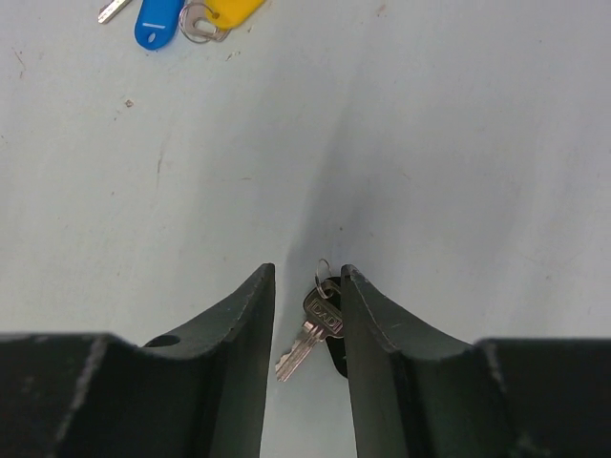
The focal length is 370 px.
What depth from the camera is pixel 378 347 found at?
7.3 cm

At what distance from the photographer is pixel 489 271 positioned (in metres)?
0.16

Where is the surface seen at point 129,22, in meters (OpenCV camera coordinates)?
(-0.093, -0.108, 0.191)

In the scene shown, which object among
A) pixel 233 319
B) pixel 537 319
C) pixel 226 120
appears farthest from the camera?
pixel 226 120

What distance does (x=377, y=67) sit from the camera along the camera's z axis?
0.571ft

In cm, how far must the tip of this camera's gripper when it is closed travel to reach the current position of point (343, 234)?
3.3

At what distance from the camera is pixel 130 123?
18.8cm

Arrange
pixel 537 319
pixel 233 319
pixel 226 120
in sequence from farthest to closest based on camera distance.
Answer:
1. pixel 226 120
2. pixel 537 319
3. pixel 233 319

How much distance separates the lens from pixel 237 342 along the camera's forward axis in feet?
0.25

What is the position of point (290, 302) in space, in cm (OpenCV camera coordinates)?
(-0.9, 3.3, 17.4)

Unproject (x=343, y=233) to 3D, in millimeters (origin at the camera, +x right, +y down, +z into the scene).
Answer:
(15, 1, 173)

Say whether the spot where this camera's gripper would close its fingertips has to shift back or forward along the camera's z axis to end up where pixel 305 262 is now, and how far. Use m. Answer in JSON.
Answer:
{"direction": "forward", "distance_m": 0.025}

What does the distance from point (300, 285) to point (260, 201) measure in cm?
4.4

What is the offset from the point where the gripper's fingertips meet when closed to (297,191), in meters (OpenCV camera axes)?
(-0.005, -0.036, 0.027)

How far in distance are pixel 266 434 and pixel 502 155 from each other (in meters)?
0.17

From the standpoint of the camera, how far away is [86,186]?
0.19 meters

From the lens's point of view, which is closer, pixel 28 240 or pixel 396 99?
pixel 396 99

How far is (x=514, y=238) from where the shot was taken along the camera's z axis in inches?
6.44

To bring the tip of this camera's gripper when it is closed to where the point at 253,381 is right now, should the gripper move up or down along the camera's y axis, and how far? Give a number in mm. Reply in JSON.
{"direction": "down", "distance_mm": 20}

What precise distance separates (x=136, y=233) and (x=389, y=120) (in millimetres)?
135

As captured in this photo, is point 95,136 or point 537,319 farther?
point 95,136

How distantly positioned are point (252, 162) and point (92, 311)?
0.363 ft

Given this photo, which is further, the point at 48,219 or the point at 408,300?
the point at 48,219

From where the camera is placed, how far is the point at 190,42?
186mm

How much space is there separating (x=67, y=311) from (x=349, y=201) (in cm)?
15.3

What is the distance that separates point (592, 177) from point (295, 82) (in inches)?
5.50

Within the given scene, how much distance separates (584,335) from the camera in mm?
158
